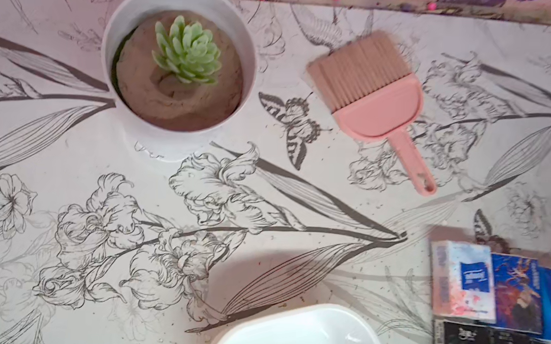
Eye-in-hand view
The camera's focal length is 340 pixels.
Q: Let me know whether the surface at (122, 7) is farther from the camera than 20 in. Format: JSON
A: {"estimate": false}
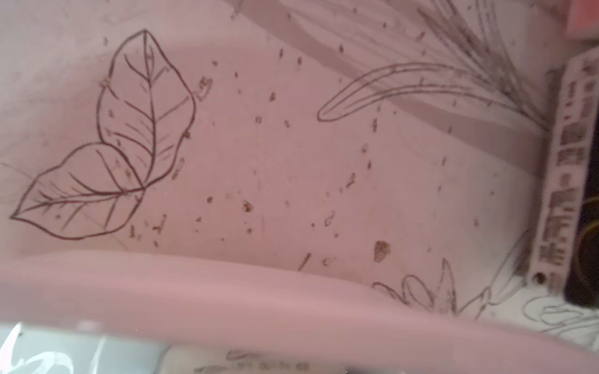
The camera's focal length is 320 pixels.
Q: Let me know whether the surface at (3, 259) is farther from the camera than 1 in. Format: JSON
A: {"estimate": true}
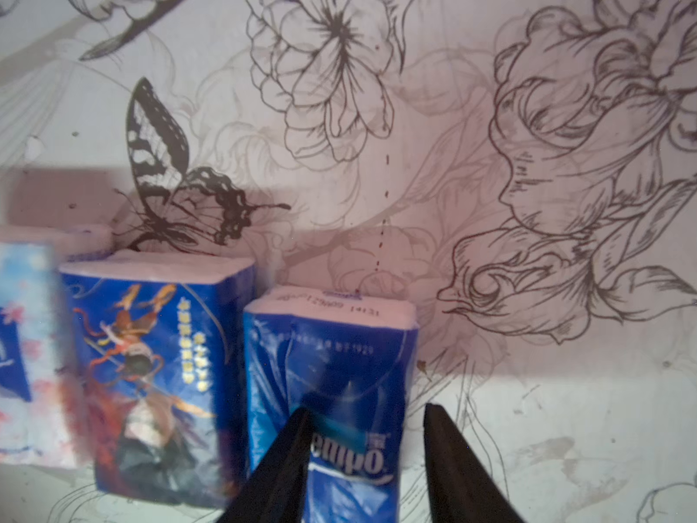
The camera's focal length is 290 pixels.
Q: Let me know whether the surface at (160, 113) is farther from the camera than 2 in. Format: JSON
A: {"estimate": true}
